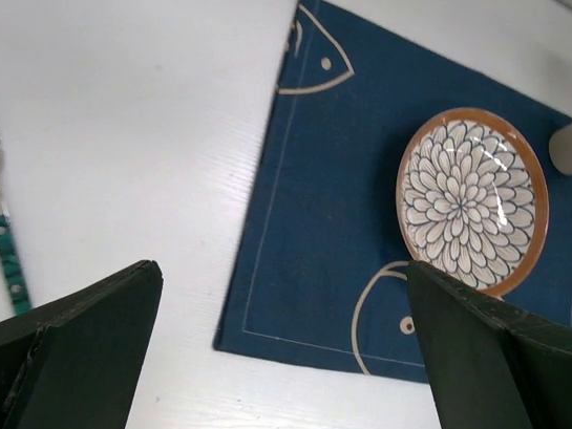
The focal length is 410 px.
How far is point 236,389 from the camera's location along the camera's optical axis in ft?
1.215

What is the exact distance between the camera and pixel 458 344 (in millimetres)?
101

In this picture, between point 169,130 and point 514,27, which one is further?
point 514,27

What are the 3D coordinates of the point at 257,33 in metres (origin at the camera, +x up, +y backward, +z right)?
(0.178, -0.407, -0.028)

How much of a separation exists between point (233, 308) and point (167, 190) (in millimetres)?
122

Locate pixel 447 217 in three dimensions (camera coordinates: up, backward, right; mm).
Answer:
(-4, -449, 179)

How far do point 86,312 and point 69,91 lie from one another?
310 mm

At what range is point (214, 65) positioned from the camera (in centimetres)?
39.1

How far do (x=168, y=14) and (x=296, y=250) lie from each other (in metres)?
0.249

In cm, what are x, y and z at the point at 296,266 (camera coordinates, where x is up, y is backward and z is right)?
(-5.1, -39.7, 1.0)

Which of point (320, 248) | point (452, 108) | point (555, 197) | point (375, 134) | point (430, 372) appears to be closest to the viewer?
point (430, 372)

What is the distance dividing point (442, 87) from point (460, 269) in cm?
20.9

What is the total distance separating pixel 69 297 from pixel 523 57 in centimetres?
59.3

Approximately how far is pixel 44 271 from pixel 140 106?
0.159 meters

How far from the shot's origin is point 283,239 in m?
0.395

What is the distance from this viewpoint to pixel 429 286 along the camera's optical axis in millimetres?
123

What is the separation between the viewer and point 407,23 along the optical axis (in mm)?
466

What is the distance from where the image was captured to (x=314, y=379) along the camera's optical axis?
394 mm

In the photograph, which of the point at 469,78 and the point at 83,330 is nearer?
the point at 83,330

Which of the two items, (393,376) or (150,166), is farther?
(393,376)

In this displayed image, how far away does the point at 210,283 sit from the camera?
372mm

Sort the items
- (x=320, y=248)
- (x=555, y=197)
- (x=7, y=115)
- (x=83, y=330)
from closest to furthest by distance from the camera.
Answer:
(x=83, y=330), (x=7, y=115), (x=320, y=248), (x=555, y=197)

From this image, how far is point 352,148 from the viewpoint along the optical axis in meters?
0.427
